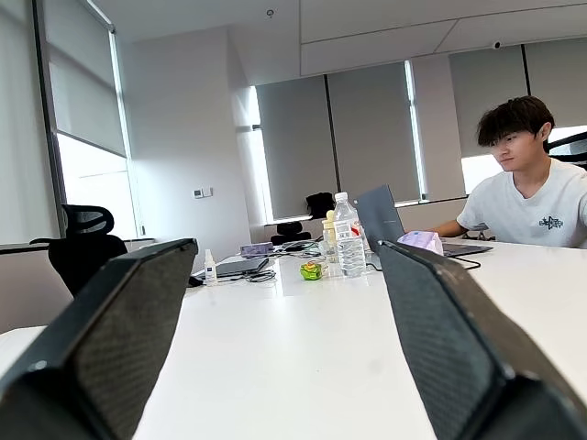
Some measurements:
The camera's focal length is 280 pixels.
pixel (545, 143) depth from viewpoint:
0.921 m
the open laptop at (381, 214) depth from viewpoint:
0.922 m
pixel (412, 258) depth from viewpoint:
0.074 m
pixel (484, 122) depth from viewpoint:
0.988 m
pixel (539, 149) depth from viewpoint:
0.911 m
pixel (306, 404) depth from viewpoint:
0.223 m
